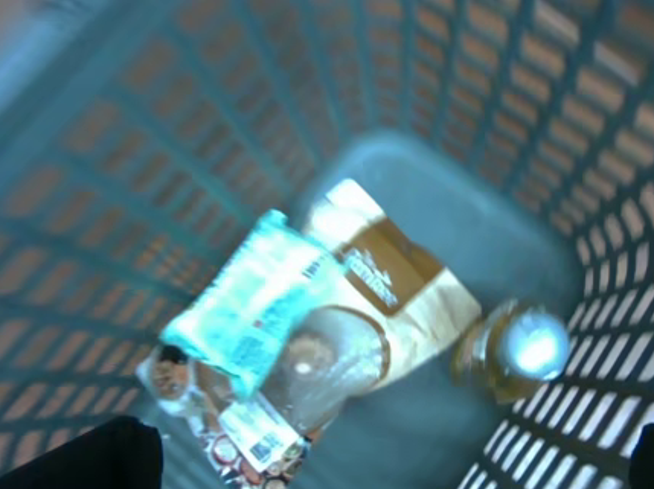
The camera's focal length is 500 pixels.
Along the approach direction, how far must the gripper still advance to reach the bottle (mm)?
119
How long is a straight line from the fingertips to the teal packet (mm)?
274
right of the claw: the bottle? True or false?
True.
